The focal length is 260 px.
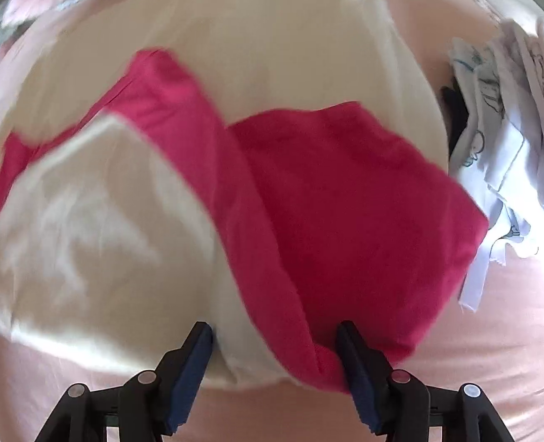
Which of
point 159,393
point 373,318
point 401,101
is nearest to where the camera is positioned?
point 159,393

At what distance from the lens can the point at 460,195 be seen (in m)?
0.113

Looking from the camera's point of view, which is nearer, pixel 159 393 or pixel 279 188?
pixel 159 393

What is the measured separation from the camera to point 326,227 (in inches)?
4.91

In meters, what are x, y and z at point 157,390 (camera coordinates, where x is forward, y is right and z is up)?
(0.062, -0.037, -0.052)

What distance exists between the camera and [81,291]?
0.140m

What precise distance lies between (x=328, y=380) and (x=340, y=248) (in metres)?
0.062

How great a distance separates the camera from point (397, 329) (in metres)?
0.106

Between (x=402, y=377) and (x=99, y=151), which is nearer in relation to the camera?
(x=402, y=377)

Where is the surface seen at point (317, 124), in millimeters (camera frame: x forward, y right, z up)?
(145, 27, 59)

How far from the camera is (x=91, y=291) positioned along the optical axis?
139 millimetres

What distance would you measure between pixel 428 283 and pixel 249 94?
168 millimetres

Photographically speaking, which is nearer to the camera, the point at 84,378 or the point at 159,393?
the point at 159,393

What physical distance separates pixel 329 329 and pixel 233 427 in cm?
9.0

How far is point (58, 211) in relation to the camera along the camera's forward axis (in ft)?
0.515

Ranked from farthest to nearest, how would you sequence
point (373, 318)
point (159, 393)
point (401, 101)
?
point (401, 101) > point (373, 318) > point (159, 393)

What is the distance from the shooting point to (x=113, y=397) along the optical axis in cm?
5.6

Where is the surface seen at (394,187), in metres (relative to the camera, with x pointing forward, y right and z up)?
(0.125, 0.064, 0.019)

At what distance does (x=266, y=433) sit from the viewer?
114 mm

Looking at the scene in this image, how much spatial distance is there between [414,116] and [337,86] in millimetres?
58

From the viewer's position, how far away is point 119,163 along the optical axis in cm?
16.3

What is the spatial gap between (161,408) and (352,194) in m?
0.125

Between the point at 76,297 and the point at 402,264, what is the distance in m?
0.208
